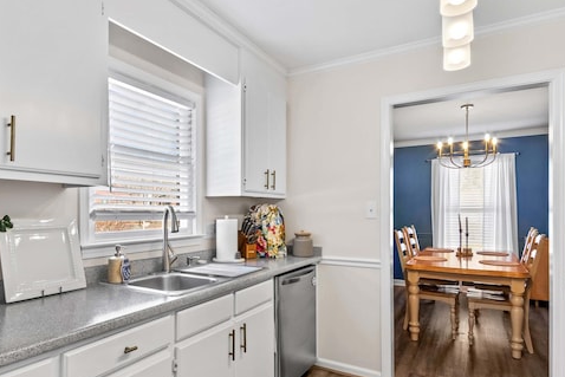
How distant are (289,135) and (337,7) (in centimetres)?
114

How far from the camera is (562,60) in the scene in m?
2.43

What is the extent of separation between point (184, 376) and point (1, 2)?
1556 mm

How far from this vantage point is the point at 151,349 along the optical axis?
4.59 ft

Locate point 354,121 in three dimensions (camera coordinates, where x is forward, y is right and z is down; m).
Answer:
(2.99, 0.54, -0.51)

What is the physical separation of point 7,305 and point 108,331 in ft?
1.56

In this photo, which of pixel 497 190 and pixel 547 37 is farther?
pixel 497 190

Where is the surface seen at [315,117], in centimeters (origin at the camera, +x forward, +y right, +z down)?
(314, 25, -57)

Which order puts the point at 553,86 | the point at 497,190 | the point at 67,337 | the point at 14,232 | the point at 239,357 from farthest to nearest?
the point at 497,190 > the point at 553,86 > the point at 239,357 > the point at 14,232 > the point at 67,337

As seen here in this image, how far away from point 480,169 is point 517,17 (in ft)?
13.1

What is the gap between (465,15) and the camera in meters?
1.82

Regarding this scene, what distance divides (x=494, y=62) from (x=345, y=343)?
86.8 inches

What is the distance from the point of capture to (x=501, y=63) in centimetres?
259

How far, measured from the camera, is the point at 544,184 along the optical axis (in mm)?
5667

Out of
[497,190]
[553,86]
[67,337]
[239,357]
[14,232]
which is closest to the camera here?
[67,337]

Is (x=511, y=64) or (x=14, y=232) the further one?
(x=511, y=64)

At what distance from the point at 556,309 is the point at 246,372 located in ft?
6.08

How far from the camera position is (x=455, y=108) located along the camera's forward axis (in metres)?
4.61

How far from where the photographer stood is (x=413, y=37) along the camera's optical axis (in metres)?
2.72

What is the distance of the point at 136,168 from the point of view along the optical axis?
7.14 feet

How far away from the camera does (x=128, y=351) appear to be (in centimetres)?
129

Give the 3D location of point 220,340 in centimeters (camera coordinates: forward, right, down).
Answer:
(180, -31, 75)

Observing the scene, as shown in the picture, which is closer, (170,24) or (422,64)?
(170,24)
